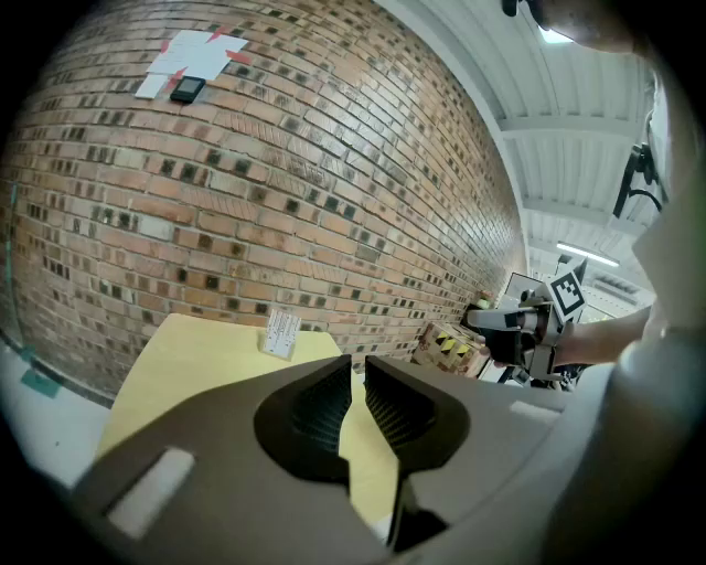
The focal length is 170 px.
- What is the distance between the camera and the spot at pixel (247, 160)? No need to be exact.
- 37 centimetres
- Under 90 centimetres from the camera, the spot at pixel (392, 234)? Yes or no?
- yes
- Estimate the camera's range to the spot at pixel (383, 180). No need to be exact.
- 60 centimetres
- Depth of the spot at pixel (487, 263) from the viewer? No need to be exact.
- 141 centimetres
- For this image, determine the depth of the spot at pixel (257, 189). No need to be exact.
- 42 centimetres
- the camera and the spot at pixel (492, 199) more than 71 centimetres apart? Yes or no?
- yes
